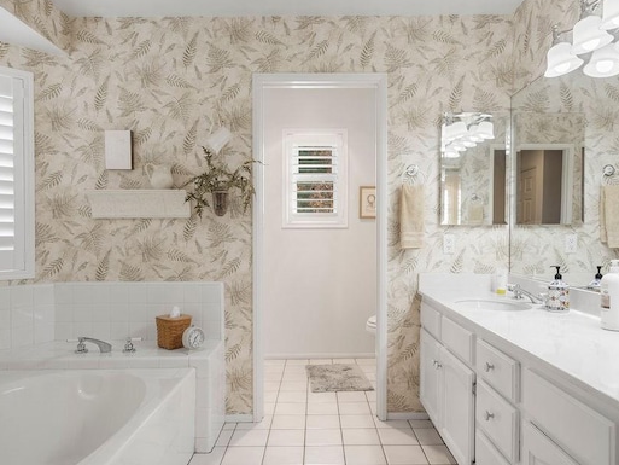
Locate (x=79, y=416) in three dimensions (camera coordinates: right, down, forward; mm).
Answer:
(-1146, 914, 2077)

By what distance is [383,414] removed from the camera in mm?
2655

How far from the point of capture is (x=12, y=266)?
8.29 feet

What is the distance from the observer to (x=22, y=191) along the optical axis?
2.56 meters

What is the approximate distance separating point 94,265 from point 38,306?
16.0 inches

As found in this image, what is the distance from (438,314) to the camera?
2.27 m

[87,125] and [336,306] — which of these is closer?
[87,125]

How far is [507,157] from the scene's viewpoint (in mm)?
2665

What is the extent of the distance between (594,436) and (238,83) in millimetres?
2497

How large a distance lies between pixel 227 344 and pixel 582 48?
8.10ft

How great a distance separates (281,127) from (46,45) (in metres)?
1.96

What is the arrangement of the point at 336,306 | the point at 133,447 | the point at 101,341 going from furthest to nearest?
the point at 336,306
the point at 101,341
the point at 133,447

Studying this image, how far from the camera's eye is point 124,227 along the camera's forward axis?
8.78 feet

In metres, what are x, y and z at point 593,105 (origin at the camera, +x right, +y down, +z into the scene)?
(1.30, -0.58, 1.89)

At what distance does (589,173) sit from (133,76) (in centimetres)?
264

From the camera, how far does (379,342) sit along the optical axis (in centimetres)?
268

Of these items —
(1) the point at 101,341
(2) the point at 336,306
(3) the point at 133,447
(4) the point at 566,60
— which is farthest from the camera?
(2) the point at 336,306

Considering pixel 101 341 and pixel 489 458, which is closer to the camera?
pixel 489 458

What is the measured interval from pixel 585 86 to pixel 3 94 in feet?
10.3

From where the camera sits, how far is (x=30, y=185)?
2.59 meters

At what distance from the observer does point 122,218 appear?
8.72 ft

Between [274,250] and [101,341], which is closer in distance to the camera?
[101,341]

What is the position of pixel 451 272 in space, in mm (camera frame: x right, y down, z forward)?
(924, 259, 2665)
